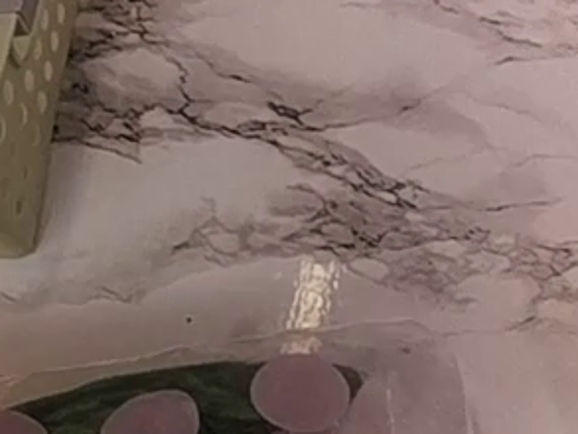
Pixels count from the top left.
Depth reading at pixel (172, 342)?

23.9 cm

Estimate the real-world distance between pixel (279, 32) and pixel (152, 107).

6.3 cm

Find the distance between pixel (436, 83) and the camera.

27.5 cm

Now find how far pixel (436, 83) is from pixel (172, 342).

14.8 cm

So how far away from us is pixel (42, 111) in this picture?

25.1 cm

